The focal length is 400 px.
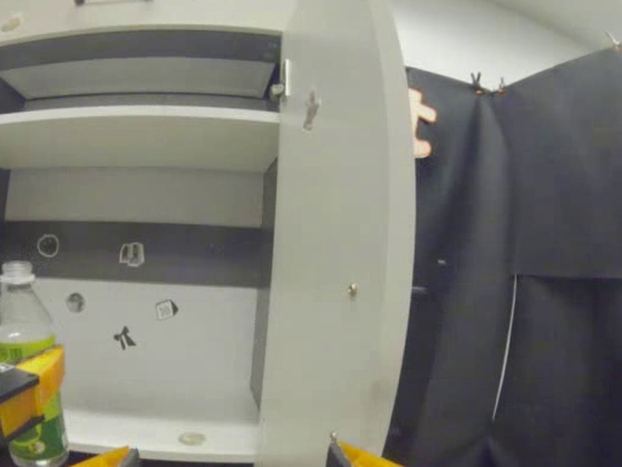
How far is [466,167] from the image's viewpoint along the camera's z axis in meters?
1.08

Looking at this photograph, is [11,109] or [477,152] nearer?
[11,109]

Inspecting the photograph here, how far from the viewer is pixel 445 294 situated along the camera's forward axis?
1.02 meters

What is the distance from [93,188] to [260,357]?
439 mm

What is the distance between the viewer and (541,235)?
0.98m

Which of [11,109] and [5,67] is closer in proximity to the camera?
[5,67]

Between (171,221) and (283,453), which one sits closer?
(283,453)

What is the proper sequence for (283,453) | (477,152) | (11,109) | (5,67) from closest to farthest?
1. (283,453)
2. (5,67)
3. (11,109)
4. (477,152)

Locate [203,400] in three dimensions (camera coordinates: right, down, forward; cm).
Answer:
(-17.1, 31.1, 56.4)

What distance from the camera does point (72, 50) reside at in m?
0.45

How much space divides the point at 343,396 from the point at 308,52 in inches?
13.37

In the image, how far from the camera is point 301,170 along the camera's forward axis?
35.9 cm

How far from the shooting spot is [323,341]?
10.23 inches

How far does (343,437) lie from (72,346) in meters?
0.59

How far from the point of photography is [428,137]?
42.19 inches

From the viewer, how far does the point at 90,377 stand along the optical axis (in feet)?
1.87

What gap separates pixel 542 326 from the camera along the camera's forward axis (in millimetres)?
926

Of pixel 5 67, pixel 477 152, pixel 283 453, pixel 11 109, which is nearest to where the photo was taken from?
pixel 283 453

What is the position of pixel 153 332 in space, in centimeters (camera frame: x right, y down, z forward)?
(-27.0, 19.2, 60.8)

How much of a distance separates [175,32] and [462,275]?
94.6cm

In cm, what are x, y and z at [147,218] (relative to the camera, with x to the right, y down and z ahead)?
(-27.7, -3.5, 62.5)

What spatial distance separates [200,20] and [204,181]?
32.0cm

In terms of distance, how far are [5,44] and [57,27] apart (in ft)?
0.28
